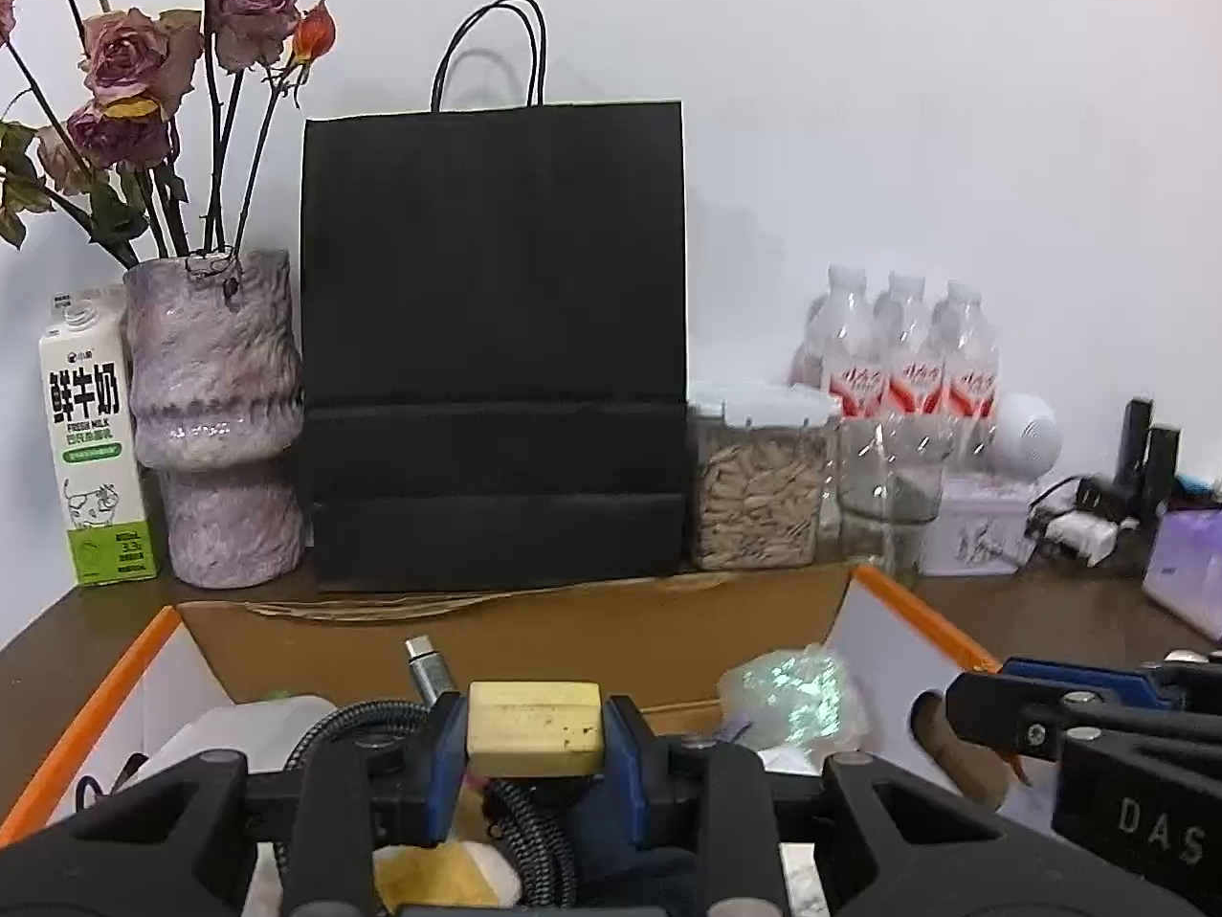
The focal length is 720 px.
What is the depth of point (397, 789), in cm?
9.9
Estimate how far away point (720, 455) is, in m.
0.48
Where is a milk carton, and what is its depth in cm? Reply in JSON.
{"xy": [94, 450], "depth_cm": 47.6}
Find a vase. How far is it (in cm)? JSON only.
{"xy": [217, 429], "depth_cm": 45.0}
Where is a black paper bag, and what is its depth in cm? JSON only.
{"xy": [495, 344], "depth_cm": 45.4}
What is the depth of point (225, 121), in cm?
36.9
